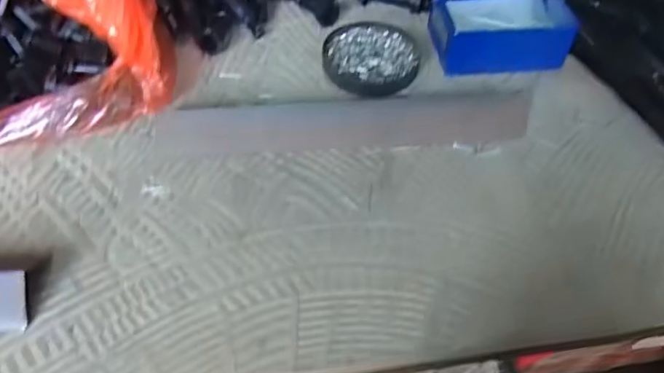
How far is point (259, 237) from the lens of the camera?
1.194ft

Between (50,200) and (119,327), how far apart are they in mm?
119

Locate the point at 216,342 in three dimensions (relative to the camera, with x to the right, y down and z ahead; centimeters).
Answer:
(-6.8, 9.2, 31.8)

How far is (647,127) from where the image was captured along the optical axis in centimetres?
44.3

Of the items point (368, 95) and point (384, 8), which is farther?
point (384, 8)

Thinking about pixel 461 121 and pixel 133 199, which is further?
pixel 461 121

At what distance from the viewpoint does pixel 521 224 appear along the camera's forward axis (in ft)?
1.24

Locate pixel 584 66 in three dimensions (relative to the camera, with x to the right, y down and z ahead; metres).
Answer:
(0.227, -0.108, 0.482)

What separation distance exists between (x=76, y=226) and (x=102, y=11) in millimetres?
170

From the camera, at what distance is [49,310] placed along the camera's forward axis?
0.33 metres

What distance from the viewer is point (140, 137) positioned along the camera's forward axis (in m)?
0.42

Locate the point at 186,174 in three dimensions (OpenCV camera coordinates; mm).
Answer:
(-108, -9, 399)

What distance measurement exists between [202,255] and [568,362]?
3.112 ft

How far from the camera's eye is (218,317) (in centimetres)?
32.7

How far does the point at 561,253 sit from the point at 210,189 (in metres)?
0.25

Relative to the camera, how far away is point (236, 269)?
1.145 feet

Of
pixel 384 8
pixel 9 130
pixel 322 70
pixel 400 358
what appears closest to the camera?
pixel 400 358

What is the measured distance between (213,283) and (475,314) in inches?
6.53

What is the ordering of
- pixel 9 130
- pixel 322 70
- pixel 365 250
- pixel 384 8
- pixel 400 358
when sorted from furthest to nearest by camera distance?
pixel 384 8 > pixel 322 70 > pixel 9 130 > pixel 365 250 > pixel 400 358

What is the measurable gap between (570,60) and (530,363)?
0.77 meters

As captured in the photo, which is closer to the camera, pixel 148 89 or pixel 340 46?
pixel 148 89

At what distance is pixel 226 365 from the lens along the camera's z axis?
1.018 feet

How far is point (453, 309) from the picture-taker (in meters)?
0.33
